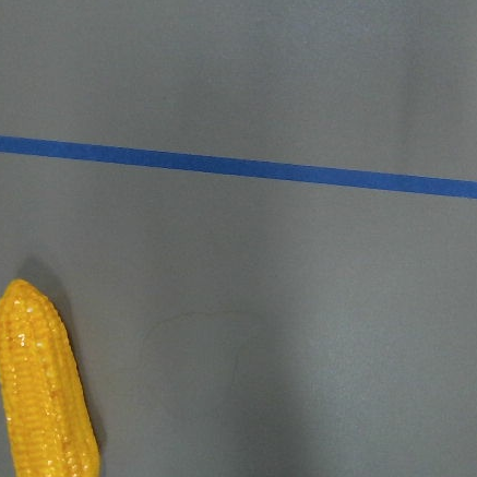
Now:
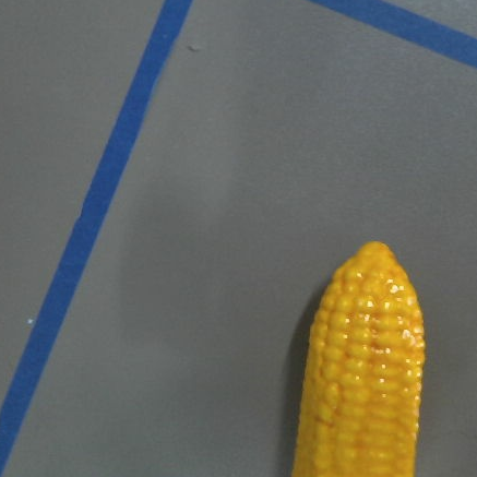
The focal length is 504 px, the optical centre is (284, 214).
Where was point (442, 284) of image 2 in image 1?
[87, 287]
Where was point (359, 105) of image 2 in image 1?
[5, 198]
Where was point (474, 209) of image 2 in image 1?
[89, 238]
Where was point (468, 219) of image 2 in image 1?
[88, 245]
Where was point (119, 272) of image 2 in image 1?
out of view
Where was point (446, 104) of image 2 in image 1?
[53, 183]
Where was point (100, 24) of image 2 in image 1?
out of view
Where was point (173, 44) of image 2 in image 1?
out of view
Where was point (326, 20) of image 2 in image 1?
out of view
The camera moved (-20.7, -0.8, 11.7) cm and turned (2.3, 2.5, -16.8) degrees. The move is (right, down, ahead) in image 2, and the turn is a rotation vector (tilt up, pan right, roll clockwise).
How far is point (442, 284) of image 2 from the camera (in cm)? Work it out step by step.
In image 1: (87, 287)
Lens distortion: small
Without the rotation = (87, 287) rotated by (-2.3, -2.5, 16.8) degrees = (44, 244)
Shift in x = 44 - 442 = -398 px
Pixels from centre = 44 - 284 = -240 px
Depth = (focal length * move right - pixels from centre * move ahead) / shift = (504 * (-20.7) - (-240) * 11.7) / (-398) = (-10432.8 - (-2808)) / (-398) = -7624.8 / (-398) = 19.2 cm
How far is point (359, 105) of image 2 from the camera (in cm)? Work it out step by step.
In image 1: (5, 198)
Lens distortion: small
Without the rotation = (5, 198) rotated by (-2.3, -2.5, 16.8) degrees = (-9, 133)
Shift in x = -9 - 359 = -368 px
Pixels from centre = -9 - 284 = -293 px
Depth = (focal length * move right - pixels from centre * move ahead) / shift = (504 * (-20.7) - (-293) * 11.7) / (-368) = (-10432.8 - (-3428.1)) / (-368) = -7004.7 / (-368) = 19.0 cm
